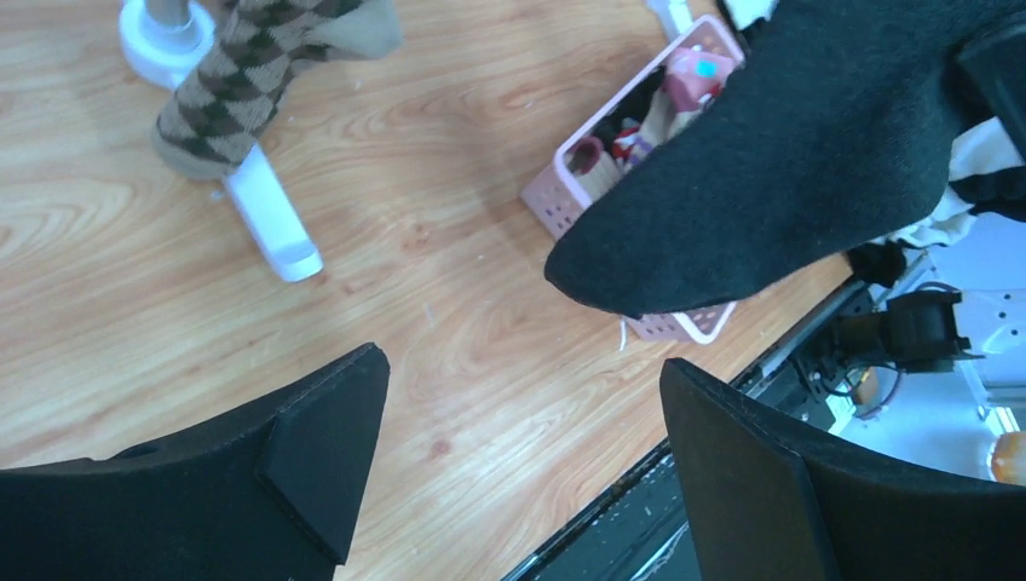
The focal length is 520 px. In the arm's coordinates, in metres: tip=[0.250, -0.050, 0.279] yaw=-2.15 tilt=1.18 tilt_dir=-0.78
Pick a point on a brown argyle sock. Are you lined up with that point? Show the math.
Brown argyle sock: pixel (280, 35)
Where the gripper would land if lowered straight down: (360, 402)
Error right in the image ≈ -0.081 m
Error up in the image ≈ 0.162 m
Image right, in the arm's axes = (cos(yaw), sin(yaw)) = (cos(-2.15), sin(-2.15)) = (-0.547, -0.837)
Image up, in the arm's axes = (-sin(yaw), cos(yaw)) = (0.837, -0.547)
Move = error right × image right + error up × image up = -0.081 × (-0.547, -0.837) + 0.162 × (0.837, -0.547) = (0.180, -0.021) m
Goal = tip + move = (0.250, -0.050) + (0.180, -0.021) = (0.430, -0.071) m
Length of the move = √(0.180² + (-0.021)²) = 0.181 m
Lined up (within 0.02 m)? 0.181 ≥ 0.02, so no
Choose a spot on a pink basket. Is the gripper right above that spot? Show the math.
Pink basket: pixel (553, 194)
Where the gripper would land if lowered straight down: (360, 402)
Error right in the image ≈ 0.135 m
Error up in the image ≈ 0.178 m
Image right, in the arm's axes = (cos(yaw), sin(yaw)) = (cos(-2.15), sin(-2.15)) = (-0.547, -0.837)
Image up, in the arm's axes = (-sin(yaw), cos(yaw)) = (0.837, -0.547)
Move = error right × image right + error up × image up = 0.135 × (-0.547, -0.837) + 0.178 × (0.837, -0.547) = (0.075, -0.210) m
Goal = tip + move = (0.250, -0.050) + (0.075, -0.210) = (0.325, -0.260) m
Length of the move = √(0.075² + (-0.210)²) = 0.223 m
Lined up (within 0.02 m)? 0.223 ≥ 0.02, so no
